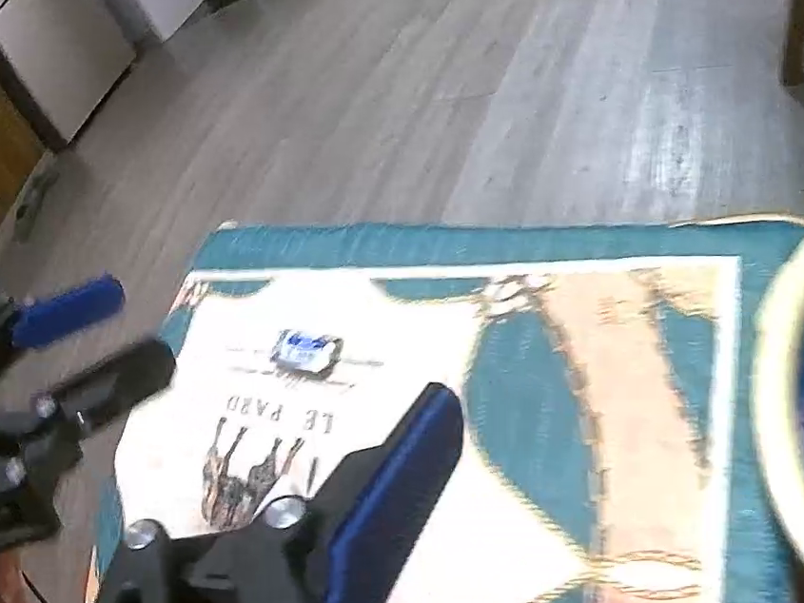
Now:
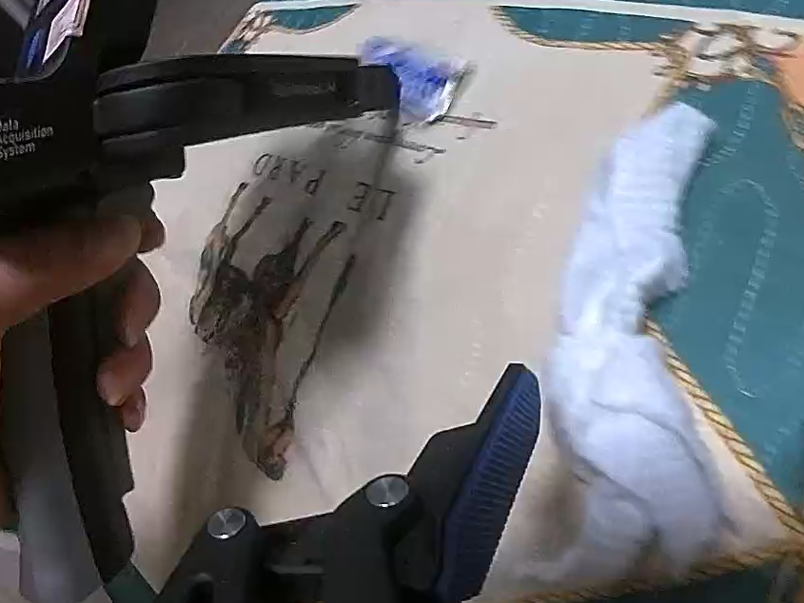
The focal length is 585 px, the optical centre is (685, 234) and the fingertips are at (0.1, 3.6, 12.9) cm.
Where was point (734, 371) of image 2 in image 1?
[538, 485]
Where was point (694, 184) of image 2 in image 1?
[502, 384]
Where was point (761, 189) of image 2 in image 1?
[539, 380]
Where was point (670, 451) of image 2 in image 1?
[510, 533]
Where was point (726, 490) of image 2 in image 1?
[546, 550]
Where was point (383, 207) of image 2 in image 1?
[327, 425]
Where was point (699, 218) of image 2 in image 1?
[507, 403]
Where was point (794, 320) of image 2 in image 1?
[566, 451]
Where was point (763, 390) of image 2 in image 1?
[556, 492]
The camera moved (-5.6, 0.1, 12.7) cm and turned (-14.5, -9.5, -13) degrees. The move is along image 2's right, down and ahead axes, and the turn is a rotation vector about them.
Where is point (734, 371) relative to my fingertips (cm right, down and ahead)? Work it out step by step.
In image 1: (538, 485)
Lens distortion: too large to triangulate
Depth by eye: about 15.7 cm
Right of the camera = (x - centre x) * depth / focal length = (734 - 685) * 15.7 / 585 = 1.3 cm
Down from the camera = (y - centre y) * depth / focal length = (371 - 234) * 15.7 / 585 = 3.7 cm
From the fingertips = (right, down, depth) - fingertips = (1.3, 3.7, 15.7) - (0.1, 3.6, 12.9) = (1.2, 0.1, 2.8) cm
Would closing now pinch that exact spot? no
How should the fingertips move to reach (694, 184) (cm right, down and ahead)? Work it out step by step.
In image 1: (502, 384)
Lens distortion: too large to triangulate
Depth by eye: about 18.4 cm
Right of the camera = (x - centre x) * depth / focal length = (694 - 685) * 18.4 / 585 = 0.3 cm
Down from the camera = (y - centre y) * depth / focal length = (184 - 234) * 18.4 / 585 = -1.6 cm
From the fingertips = (right, down, depth) - fingertips = (0.3, -1.6, 18.4) - (0.1, 3.6, 12.9) = (0.2, -5.2, 5.5) cm
Would closing now pinch that exact spot? no
